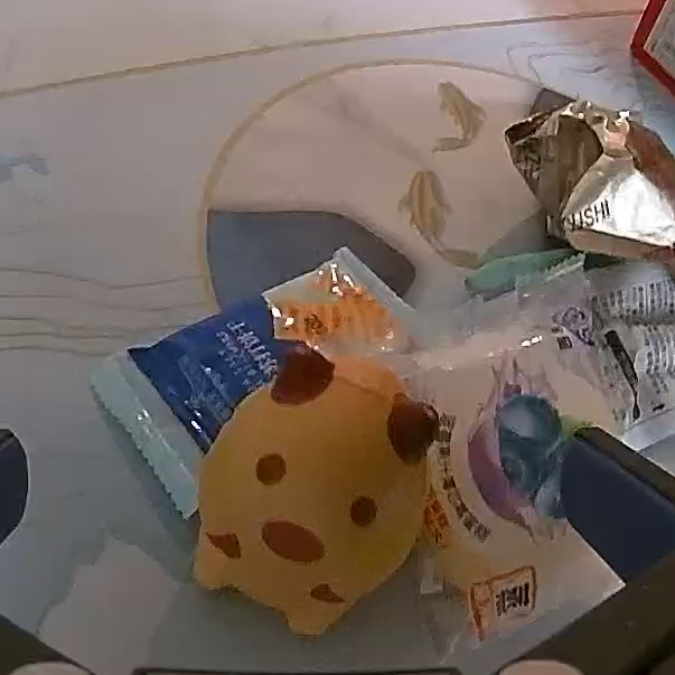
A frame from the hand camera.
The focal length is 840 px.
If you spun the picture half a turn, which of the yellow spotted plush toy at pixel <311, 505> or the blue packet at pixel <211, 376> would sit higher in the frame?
The yellow spotted plush toy
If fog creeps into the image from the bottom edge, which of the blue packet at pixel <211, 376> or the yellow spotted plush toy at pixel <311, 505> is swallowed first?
The yellow spotted plush toy
